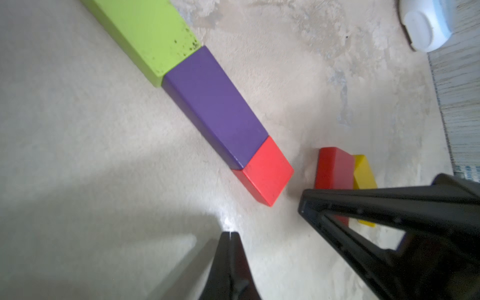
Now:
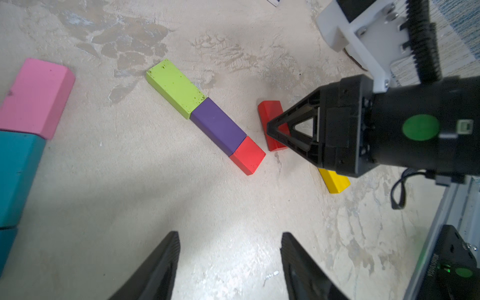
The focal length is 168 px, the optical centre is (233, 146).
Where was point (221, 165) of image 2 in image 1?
[216, 184]
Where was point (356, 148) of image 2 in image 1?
moved
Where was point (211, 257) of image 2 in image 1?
out of view
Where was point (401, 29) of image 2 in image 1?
moved
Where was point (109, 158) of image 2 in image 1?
out of view
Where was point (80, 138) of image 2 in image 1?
out of view
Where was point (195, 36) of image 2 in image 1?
out of view
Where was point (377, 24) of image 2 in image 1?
out of view
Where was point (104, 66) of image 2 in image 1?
out of view
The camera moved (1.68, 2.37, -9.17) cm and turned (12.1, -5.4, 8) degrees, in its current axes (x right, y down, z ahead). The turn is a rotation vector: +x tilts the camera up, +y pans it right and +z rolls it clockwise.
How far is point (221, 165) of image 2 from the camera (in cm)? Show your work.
Same point in image 1: (216, 184)
Lens distortion: small
Without the rotation = (216, 184) rotated by (-12.1, 5.4, -8) degrees = (240, 225)
Disparity in y = 225 - 165 = 60 px
Pixels from centre = 225 - 146 = 79 px
Depth = (focal length · move down - pixels from centre · move ahead) / disparity = (168 · 2.37 - 79 · (-9.17)) / 60 = (398.16 - (-724.43)) / 60 = 1122.59 / 60 = 18.7 cm
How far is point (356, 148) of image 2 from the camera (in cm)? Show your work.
Same point in image 1: it moved, so can't triangulate
Estimated depth ≈ 11.9 cm
